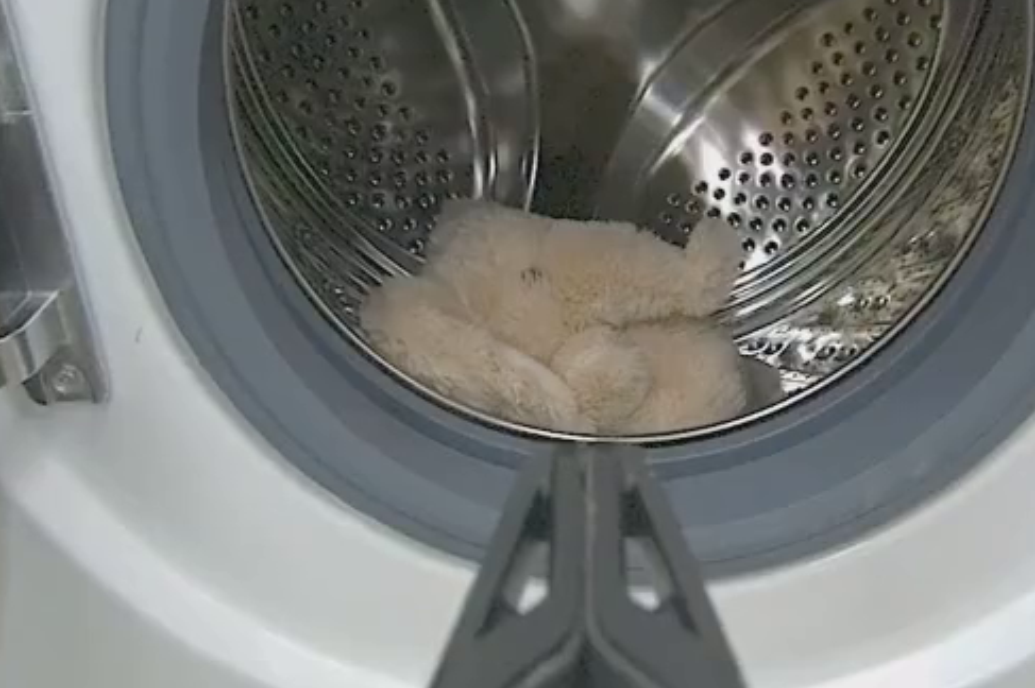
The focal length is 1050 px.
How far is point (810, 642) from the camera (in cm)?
44.6
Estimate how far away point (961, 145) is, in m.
0.70
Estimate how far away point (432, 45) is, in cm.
70.2
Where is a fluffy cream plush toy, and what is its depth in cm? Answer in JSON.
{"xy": [547, 325], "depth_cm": 51.7}
